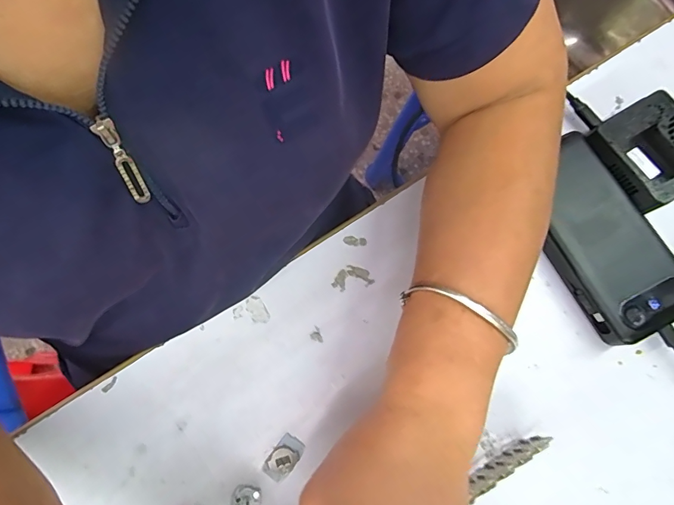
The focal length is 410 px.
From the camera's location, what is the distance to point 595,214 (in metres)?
0.32

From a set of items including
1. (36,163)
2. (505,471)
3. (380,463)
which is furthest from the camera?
(505,471)

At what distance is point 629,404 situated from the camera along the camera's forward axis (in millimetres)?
313

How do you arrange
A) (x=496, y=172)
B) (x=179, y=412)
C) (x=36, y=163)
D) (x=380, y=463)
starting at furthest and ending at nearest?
(x=179, y=412) → (x=496, y=172) → (x=380, y=463) → (x=36, y=163)

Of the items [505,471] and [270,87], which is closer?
[270,87]

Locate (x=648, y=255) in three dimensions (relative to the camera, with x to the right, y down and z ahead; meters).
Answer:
(0.228, 0.002, 0.316)

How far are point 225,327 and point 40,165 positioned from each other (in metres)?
0.17

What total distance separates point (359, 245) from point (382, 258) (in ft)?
0.07

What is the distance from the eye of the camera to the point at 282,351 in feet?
1.01

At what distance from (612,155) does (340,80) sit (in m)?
0.25

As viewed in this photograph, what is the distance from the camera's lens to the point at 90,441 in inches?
11.25

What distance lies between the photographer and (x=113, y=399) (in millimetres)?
293

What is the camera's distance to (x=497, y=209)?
23.1cm

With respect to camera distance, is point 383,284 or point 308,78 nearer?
point 308,78

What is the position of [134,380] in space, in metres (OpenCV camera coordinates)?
(-0.149, 0.094, 0.296)

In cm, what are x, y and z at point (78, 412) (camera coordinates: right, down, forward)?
(-18.7, 11.6, 28.9)

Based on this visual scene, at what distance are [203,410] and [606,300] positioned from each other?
0.30 meters

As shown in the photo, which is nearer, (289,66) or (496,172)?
(289,66)

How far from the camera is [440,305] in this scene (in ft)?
0.73

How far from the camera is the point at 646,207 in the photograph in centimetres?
32.6

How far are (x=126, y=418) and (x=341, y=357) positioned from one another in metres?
0.16

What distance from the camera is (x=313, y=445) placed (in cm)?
29.0

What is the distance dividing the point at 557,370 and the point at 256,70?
0.957 ft
